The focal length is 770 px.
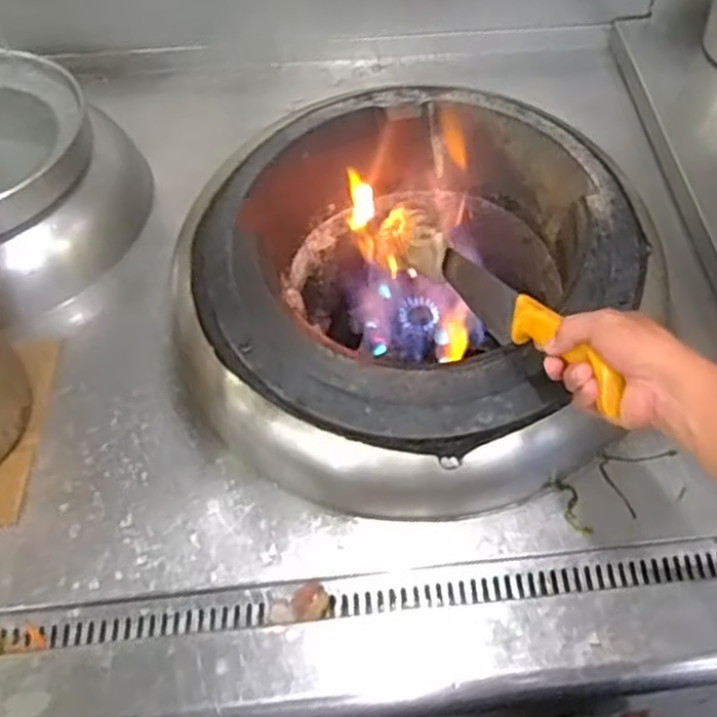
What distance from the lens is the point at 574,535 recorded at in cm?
73.8

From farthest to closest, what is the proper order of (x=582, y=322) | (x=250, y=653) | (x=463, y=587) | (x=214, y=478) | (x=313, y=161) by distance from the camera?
(x=313, y=161) > (x=214, y=478) > (x=463, y=587) > (x=250, y=653) > (x=582, y=322)

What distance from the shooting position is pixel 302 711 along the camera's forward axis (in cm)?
63.2

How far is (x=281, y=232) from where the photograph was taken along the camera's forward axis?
0.891 meters

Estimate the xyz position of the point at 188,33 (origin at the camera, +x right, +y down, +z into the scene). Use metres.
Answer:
(-0.252, -0.492, 1.162)

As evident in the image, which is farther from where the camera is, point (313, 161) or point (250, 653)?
point (313, 161)

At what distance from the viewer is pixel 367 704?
0.645m

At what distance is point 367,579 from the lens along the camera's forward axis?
738mm

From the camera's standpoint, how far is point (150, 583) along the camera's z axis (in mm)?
754

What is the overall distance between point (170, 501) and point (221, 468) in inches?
2.23

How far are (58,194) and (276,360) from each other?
0.379m

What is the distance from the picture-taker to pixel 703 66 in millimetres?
1060

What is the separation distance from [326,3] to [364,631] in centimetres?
90.5

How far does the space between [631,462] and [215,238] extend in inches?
19.50

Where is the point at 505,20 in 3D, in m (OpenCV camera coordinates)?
(0.229, -0.525, 1.136)

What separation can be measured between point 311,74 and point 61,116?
16.32 inches

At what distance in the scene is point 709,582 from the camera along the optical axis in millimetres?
702

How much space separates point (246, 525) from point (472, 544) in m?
0.220

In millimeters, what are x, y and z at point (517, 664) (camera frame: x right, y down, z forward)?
(144, 268, 688)

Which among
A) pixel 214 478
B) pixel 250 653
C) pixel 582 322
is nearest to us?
pixel 582 322

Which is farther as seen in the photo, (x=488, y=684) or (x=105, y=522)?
(x=105, y=522)

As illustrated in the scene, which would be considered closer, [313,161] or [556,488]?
[556,488]

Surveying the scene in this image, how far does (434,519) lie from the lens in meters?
0.766
